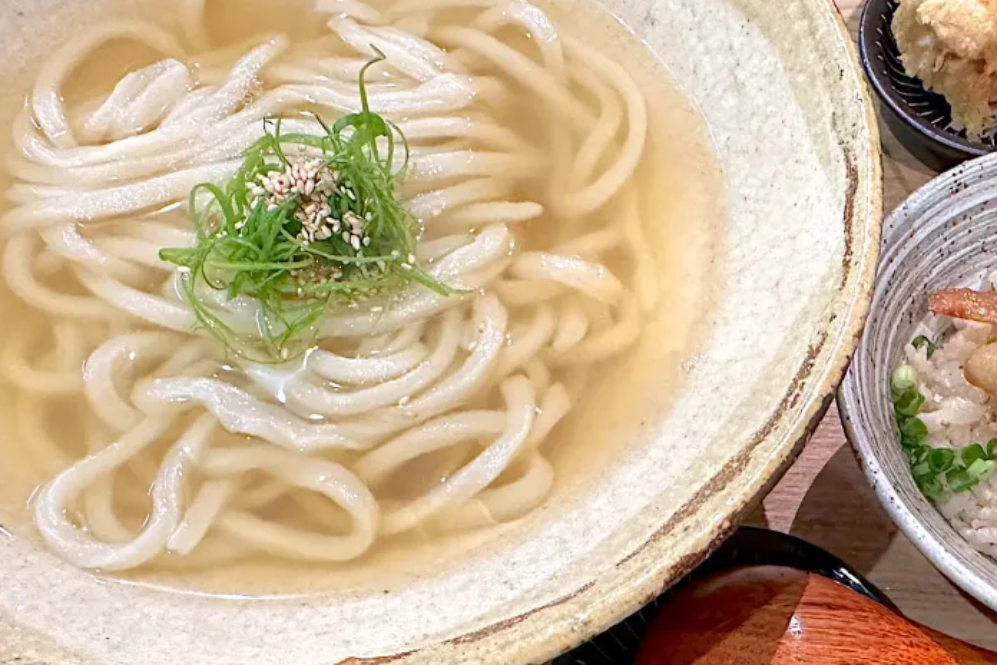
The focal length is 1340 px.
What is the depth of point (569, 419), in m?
0.324
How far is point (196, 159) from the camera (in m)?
0.335
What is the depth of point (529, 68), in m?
0.357
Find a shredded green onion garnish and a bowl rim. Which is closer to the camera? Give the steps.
Shredded green onion garnish: at (302, 232), depth ≈ 30.9 cm
Bowl rim: at (953, 136), depth ≈ 41.0 cm
Compare the depths: 30.9 < 41.0
Closer: shredded green onion garnish
